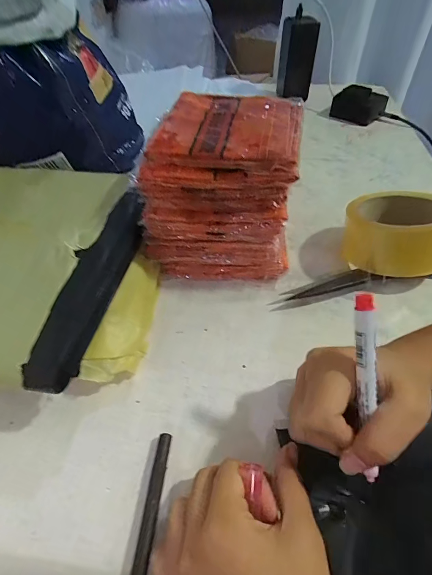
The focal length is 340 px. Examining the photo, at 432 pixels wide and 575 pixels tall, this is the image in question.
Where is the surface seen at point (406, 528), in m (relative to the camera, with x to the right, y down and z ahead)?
(0.121, 0.153, 0.214)

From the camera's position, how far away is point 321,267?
0.36m

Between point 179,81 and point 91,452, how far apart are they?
0.81m

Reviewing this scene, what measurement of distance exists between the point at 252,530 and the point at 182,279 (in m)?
0.23

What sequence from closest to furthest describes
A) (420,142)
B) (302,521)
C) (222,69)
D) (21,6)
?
(302,521) → (21,6) → (420,142) → (222,69)

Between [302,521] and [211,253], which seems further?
[211,253]

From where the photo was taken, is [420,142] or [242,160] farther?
[420,142]

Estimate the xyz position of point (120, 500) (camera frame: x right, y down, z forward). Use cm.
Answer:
(-6.2, 13.8, 21.8)

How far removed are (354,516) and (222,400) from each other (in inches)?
4.51

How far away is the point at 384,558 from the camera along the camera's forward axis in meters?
0.21

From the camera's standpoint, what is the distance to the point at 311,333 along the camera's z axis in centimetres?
30.0

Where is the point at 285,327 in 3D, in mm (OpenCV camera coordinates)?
(63, 36, 308)

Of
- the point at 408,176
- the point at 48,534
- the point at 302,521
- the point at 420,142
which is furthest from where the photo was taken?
the point at 420,142

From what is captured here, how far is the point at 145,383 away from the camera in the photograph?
0.895 feet

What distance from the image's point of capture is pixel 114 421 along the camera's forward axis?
25.3 centimetres

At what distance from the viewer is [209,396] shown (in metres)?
0.27

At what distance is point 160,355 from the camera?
288 mm

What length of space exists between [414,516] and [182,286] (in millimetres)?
251

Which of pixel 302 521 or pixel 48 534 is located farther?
pixel 48 534

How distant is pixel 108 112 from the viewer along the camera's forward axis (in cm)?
41.3

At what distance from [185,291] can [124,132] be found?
24.7cm

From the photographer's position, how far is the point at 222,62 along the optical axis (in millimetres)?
1396

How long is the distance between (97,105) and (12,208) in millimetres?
164
